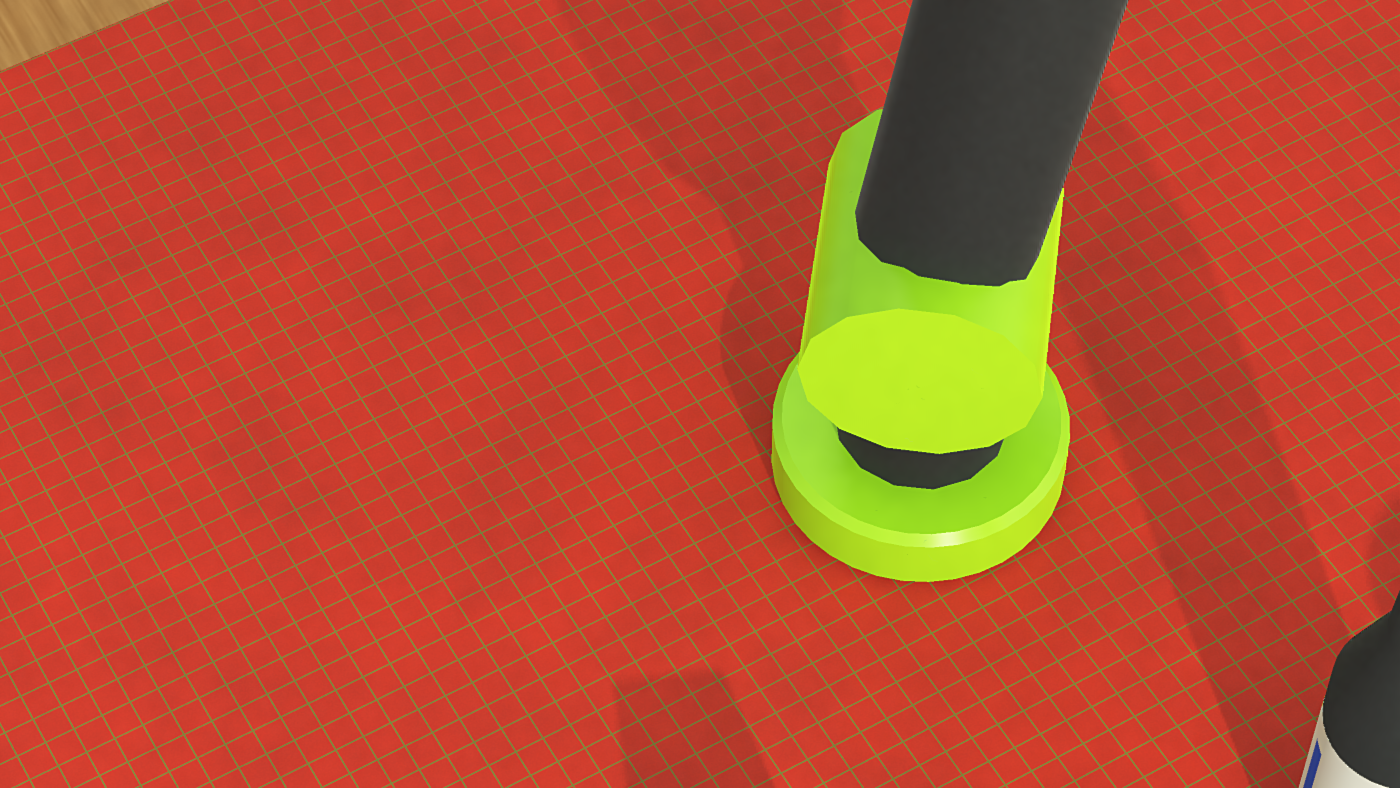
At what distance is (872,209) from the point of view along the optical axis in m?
1.338

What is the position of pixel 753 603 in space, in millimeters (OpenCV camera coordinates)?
(23, 89, 1463)

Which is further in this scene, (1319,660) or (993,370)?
(1319,660)

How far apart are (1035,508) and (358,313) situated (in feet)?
1.056

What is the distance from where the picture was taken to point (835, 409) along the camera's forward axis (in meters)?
1.389

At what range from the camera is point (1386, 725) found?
1257 mm

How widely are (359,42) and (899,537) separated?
39.1 centimetres

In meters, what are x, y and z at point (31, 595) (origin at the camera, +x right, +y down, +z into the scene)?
(-0.284, 0.086, 1.468)

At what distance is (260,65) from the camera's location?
163.7 cm

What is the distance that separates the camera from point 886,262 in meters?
1.344

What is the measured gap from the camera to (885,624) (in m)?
1.457

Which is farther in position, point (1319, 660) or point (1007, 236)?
point (1319, 660)

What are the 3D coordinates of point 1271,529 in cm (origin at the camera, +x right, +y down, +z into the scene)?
(24.6, 5.8, 148.4)

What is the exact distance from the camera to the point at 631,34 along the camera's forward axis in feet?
5.404

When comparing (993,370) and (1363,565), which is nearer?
(993,370)

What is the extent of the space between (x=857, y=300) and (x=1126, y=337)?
241 mm

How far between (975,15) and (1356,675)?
0.920 feet

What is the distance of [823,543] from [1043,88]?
0.298 metres

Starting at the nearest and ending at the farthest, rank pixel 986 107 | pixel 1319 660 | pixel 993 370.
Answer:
pixel 986 107 → pixel 993 370 → pixel 1319 660

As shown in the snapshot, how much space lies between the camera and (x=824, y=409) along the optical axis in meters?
1.390

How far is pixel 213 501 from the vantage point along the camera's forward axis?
1495 millimetres

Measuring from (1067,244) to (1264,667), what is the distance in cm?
23.4

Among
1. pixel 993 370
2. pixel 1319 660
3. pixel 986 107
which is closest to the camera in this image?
pixel 986 107
